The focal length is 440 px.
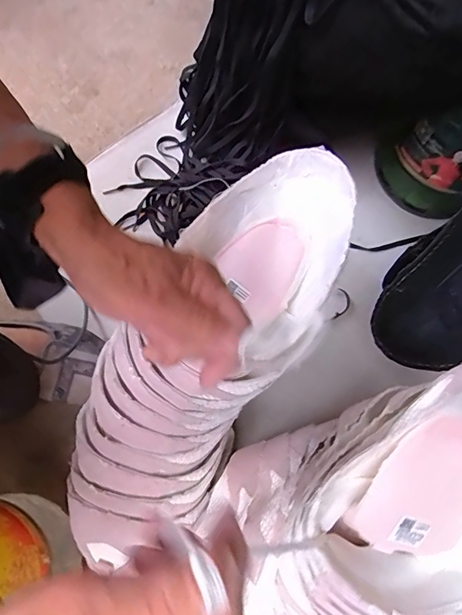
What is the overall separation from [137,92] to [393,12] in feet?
1.56

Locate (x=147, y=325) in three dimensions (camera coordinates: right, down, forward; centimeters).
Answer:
(-4.7, 1.0, 24.8)

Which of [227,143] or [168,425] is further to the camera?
[227,143]

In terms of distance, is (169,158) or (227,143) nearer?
(227,143)

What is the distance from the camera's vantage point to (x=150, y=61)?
0.72 m

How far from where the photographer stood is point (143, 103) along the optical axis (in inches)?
27.01

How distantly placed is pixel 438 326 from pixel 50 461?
45.6 centimetres

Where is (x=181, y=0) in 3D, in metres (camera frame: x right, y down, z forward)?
(-0.086, -0.529, 0.762)

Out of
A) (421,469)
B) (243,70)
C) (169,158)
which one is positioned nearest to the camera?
(421,469)

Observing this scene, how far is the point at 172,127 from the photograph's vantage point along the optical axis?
650mm

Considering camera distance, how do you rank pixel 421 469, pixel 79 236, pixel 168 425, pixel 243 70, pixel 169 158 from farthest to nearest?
pixel 169 158, pixel 243 70, pixel 168 425, pixel 421 469, pixel 79 236

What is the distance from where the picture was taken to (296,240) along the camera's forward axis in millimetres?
407

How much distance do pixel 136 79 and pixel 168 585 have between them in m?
0.72

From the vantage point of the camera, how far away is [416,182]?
56.3 cm

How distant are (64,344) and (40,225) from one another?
0.29 meters

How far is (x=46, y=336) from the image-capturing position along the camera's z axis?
0.52 m

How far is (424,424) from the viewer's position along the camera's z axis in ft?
0.95

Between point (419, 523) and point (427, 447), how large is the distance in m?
0.06

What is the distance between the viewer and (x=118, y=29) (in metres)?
0.73

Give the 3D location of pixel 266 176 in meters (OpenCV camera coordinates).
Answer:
(0.034, -0.126, 0.423)

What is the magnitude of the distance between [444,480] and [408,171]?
0.39 m

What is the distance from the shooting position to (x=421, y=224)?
0.61 metres
